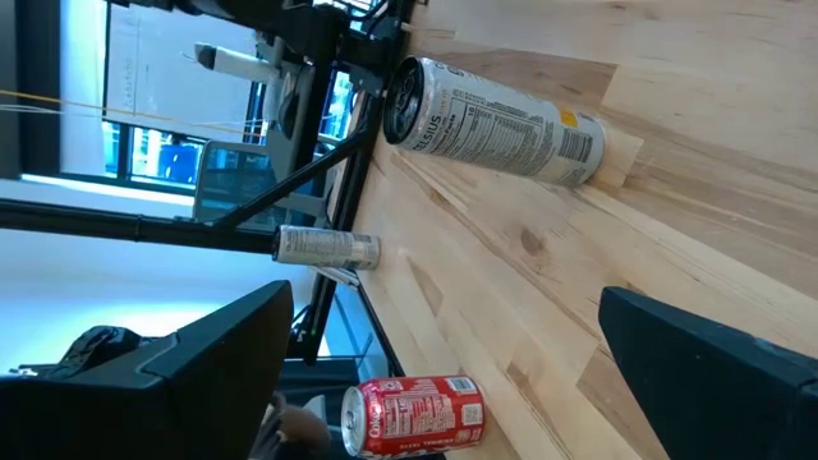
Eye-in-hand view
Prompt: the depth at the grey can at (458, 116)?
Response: 248 mm, roughly.

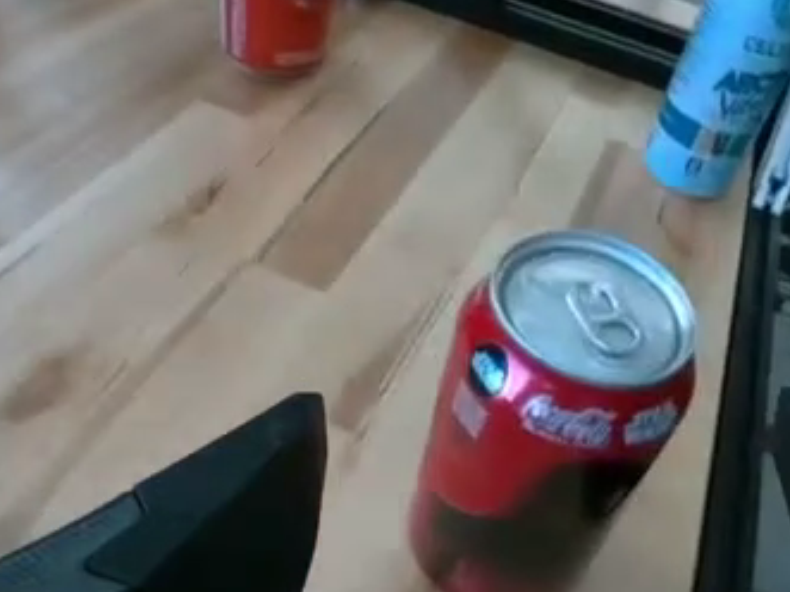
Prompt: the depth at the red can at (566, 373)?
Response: 179 mm, roughly.

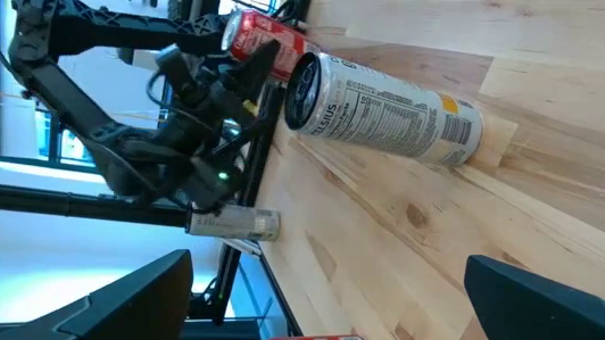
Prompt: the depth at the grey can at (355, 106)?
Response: 250 mm, roughly.

